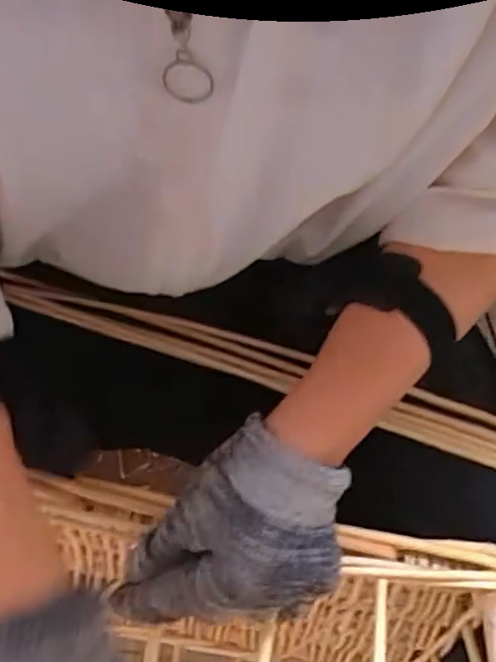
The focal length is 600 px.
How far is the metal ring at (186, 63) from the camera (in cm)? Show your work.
Edge pixels: (170, 62), (206, 100)
Real span ≈ 2.1 cm
Apparent span = √((206 - 170)² + (100 - 62)²) = 52 px
Distance from the camera = focal length · real span / apparent span = 600 · 2.1 / 52 = 24.2 cm
